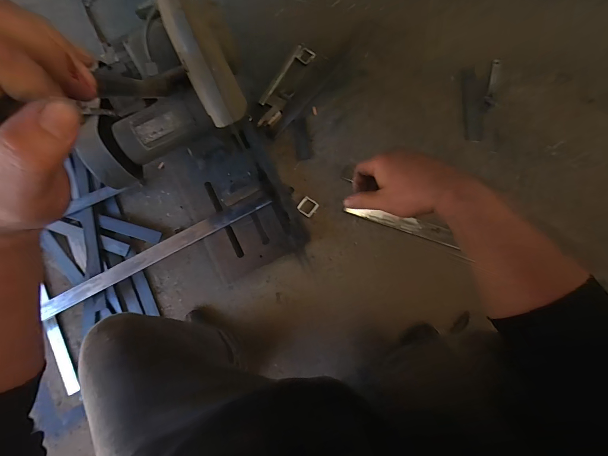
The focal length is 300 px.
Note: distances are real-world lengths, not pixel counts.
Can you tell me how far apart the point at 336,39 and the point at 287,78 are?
237mm

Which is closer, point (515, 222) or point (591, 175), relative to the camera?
point (515, 222)

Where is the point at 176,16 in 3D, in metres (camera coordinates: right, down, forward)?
(-0.172, -0.285, 0.399)

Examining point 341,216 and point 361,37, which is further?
point 361,37

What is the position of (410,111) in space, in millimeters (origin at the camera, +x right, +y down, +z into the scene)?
(345, -378, 959)

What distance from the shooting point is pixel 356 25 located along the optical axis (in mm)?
1034

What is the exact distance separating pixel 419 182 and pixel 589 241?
831mm

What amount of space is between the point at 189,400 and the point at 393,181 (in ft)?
1.326

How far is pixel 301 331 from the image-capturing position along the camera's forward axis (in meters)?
0.868

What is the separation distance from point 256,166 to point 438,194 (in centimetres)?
64.8

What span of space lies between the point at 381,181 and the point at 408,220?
57.4cm

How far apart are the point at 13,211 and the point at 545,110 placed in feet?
4.490

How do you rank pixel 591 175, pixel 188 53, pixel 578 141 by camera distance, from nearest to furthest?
pixel 188 53, pixel 591 175, pixel 578 141

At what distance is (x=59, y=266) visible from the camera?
0.949 m

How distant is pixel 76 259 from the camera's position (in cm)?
94.1

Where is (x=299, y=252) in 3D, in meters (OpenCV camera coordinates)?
(-0.013, 0.074, 0.891)

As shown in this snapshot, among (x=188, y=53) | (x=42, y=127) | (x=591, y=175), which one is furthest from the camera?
(x=591, y=175)

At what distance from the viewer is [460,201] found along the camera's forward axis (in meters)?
0.327

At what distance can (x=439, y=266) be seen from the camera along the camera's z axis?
0.839 m

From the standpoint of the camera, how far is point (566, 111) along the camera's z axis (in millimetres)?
947

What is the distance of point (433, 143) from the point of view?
90.7 cm

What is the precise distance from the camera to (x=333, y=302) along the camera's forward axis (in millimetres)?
864

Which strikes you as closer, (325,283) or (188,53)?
(188,53)
